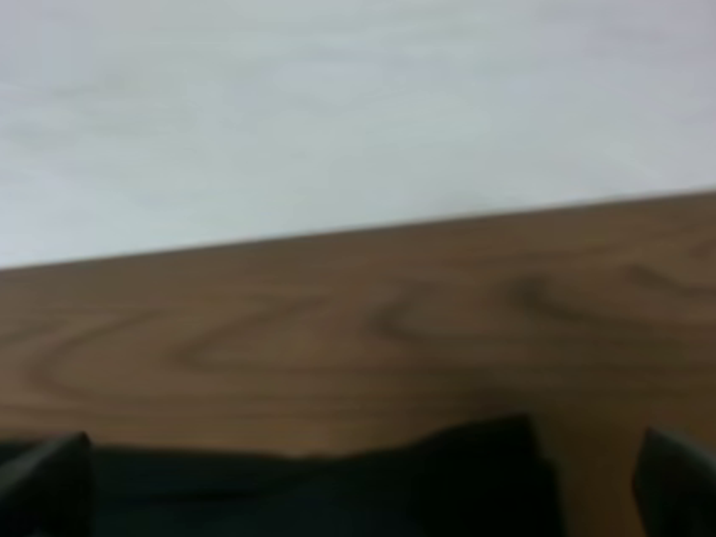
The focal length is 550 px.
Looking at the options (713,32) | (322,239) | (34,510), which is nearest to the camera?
(34,510)

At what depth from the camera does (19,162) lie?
359mm

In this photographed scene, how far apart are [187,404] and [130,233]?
5.83 inches

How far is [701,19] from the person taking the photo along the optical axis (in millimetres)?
302

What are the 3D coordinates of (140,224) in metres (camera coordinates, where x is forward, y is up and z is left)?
(0.401, 0.032, 0.159)

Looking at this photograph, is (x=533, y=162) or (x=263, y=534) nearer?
(x=263, y=534)

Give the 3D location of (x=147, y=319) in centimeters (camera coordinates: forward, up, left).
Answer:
(38.8, -3.6, 15.0)

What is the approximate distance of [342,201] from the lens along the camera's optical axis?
0.387 meters

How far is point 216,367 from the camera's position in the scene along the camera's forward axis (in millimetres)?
350

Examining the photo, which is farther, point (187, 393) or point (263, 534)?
point (187, 393)

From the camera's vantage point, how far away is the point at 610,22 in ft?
0.994

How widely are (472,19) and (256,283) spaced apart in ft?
0.726

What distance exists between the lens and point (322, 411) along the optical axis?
317 millimetres

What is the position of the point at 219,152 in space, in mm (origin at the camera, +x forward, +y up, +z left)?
(355, 75, 89)

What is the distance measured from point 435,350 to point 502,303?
0.056 metres

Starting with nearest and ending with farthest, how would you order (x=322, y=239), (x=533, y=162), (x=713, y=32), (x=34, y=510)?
(x=34, y=510)
(x=713, y=32)
(x=533, y=162)
(x=322, y=239)

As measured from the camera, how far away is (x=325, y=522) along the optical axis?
27.4cm

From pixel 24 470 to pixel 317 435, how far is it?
0.792 feet

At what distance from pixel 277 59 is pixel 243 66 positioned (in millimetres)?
20

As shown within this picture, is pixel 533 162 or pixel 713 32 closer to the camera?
pixel 713 32

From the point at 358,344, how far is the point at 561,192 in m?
0.181

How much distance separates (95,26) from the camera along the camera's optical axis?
0.295 meters

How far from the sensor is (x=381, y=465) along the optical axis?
28.9cm
